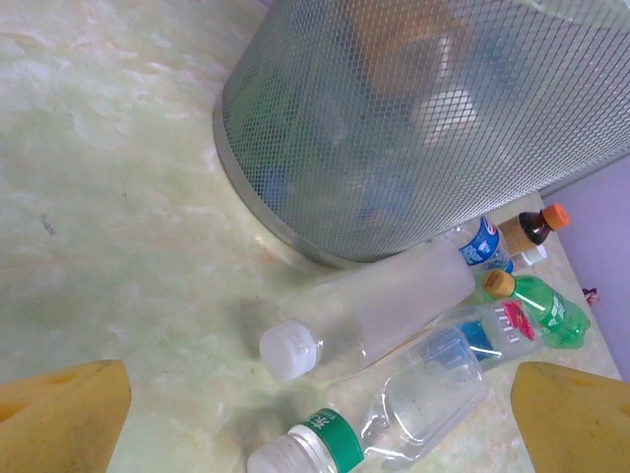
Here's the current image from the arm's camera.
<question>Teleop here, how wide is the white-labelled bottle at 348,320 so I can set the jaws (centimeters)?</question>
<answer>About 5.5 centimeters across.</answer>
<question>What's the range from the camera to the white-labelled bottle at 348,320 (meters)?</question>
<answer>Roughly 0.227 meters.</answer>
